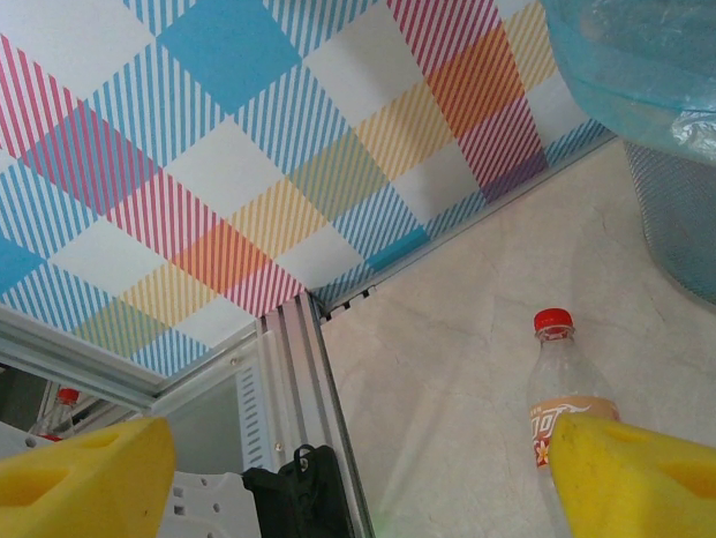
<question>How far is the point at <284, 406> from me, looking through this camera in cm?</question>
<answer>53.1 centimetres</answer>
<question>does the bin seen at <686, 219> exceed 72 centimetres in distance from the camera</question>
<answer>No</answer>
<question>Please report the distance between the lens and the point at <482, 500>. (in cm)</question>
<answer>37.2 centimetres</answer>
